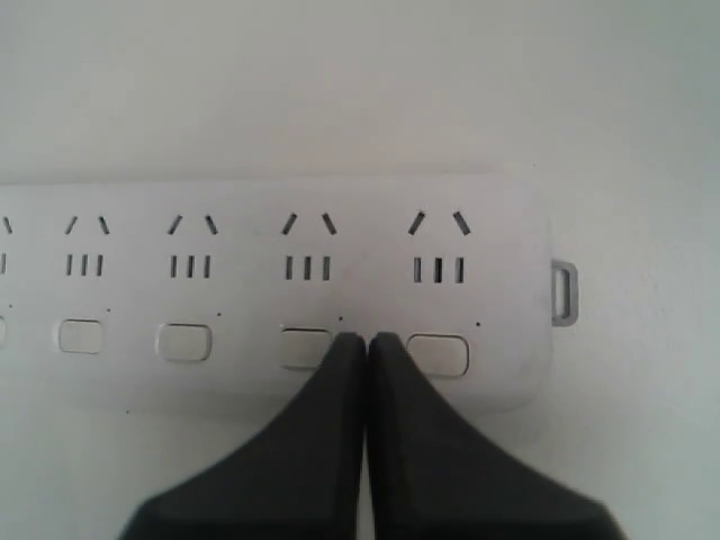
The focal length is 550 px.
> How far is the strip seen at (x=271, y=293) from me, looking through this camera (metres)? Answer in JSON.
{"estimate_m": 0.174}
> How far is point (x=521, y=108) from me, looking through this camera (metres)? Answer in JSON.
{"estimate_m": 0.186}
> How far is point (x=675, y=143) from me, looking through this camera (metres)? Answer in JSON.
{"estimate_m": 0.174}
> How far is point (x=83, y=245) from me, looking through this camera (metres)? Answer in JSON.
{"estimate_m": 0.192}
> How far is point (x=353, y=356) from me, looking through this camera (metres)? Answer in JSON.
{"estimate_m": 0.103}
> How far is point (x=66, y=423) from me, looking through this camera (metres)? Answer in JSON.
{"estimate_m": 0.221}
